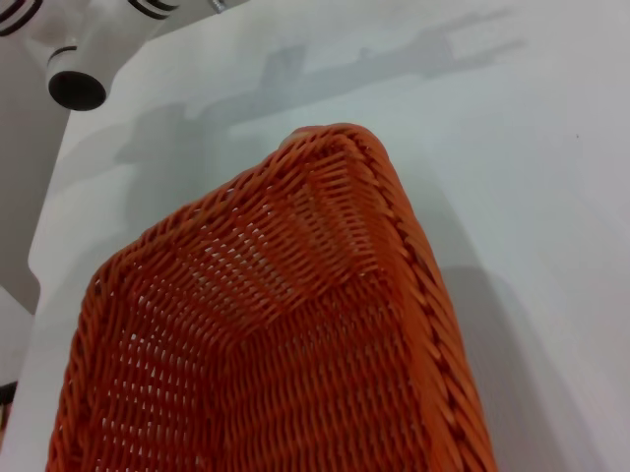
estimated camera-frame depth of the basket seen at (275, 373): 15.1 inches
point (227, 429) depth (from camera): 14.6 inches
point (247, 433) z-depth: 14.3 inches
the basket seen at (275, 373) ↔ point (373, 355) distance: 2.6 inches
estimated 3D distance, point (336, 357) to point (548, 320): 5.0 inches
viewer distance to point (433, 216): 16.6 inches
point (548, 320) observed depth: 13.4 inches
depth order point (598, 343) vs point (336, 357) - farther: point (336, 357)
